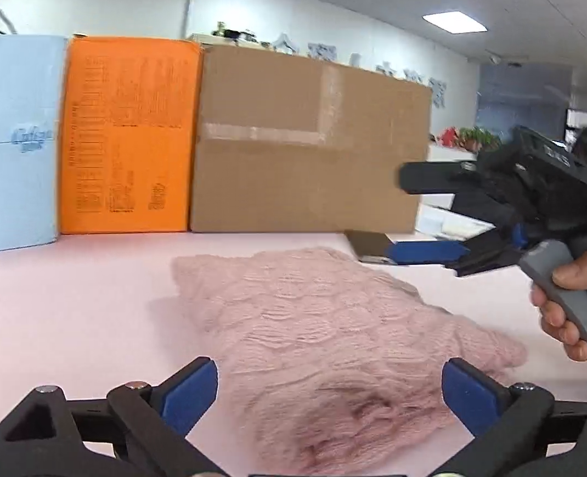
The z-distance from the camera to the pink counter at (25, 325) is 27.7 cm.
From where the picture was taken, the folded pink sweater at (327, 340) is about 22.1 cm away.
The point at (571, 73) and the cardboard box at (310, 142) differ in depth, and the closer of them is the cardboard box at (310, 142).
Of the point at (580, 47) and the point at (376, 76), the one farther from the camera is the point at (580, 47).
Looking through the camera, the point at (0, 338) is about 25.0 cm away.
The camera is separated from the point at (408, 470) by 17.2 cm.
